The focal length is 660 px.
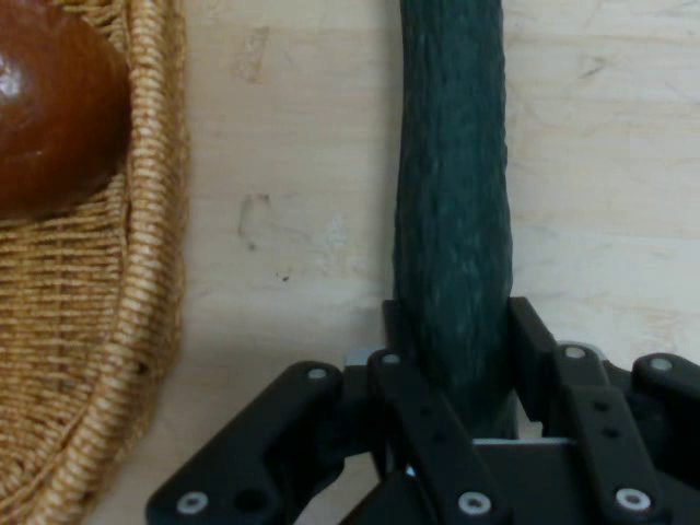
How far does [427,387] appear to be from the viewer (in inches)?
5.04

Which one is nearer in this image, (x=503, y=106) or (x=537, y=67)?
(x=503, y=106)

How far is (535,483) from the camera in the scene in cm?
10.6

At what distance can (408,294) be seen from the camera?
18.8 cm

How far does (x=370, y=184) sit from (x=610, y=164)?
8.3cm

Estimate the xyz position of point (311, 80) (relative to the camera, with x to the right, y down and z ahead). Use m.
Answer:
(-0.015, -0.070, 0.254)

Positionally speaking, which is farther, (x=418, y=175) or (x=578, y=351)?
(x=418, y=175)

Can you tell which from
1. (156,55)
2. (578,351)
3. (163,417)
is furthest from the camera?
(163,417)

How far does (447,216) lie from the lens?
18.6cm

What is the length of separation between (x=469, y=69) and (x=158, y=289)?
10.9cm

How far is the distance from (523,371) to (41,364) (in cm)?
17.1

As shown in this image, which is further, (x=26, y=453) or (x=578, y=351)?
(x=26, y=453)

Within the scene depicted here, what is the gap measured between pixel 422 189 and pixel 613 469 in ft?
0.35

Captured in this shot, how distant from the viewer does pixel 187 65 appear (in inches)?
10.41

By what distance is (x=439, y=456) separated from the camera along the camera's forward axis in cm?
10.4

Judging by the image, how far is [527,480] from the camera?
4.24 inches

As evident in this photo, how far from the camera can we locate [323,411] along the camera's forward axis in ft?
0.45

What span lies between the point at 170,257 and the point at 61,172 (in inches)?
2.80

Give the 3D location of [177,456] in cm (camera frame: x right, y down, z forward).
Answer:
(-6.0, 6.8, 23.1)

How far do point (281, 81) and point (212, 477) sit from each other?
18.1 centimetres

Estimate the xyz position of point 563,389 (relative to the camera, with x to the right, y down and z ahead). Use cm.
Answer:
(4.1, 2.5, 12.7)

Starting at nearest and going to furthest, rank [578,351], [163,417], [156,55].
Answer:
1. [578,351]
2. [156,55]
3. [163,417]

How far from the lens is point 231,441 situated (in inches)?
4.69
